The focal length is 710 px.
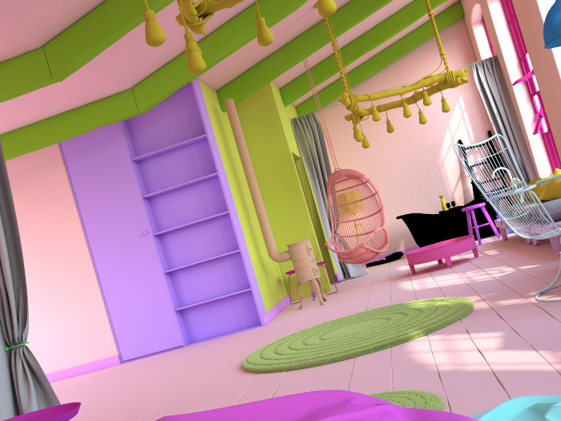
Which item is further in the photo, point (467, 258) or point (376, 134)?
point (376, 134)

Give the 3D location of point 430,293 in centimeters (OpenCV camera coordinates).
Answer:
(146, 81, 700)

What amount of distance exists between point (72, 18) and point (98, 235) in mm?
3556

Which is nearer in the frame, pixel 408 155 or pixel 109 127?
pixel 109 127

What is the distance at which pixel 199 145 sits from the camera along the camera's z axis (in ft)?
28.2

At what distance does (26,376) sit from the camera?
3784 millimetres

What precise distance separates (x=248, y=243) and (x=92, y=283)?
1.97m

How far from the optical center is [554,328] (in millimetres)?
4106

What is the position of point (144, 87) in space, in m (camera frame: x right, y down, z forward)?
(-1.46, -1.32, 7.61)

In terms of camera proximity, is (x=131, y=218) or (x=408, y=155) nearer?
(x=131, y=218)

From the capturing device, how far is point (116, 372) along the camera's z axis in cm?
777

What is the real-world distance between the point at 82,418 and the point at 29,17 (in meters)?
3.06

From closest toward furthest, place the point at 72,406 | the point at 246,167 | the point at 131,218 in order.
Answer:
the point at 72,406
the point at 131,218
the point at 246,167

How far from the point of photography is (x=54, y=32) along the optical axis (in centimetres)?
555

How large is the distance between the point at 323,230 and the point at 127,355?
4509mm

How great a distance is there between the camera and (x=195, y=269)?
8.60 meters

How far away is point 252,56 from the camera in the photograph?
9083 millimetres

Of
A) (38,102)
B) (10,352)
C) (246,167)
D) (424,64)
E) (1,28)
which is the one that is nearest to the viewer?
(10,352)

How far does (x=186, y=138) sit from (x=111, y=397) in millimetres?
3580

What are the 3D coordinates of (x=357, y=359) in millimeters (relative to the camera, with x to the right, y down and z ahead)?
(509, 996, 4757)

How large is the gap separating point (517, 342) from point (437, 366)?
47cm

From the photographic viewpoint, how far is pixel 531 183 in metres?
9.44

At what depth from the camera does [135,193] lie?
27.7 feet
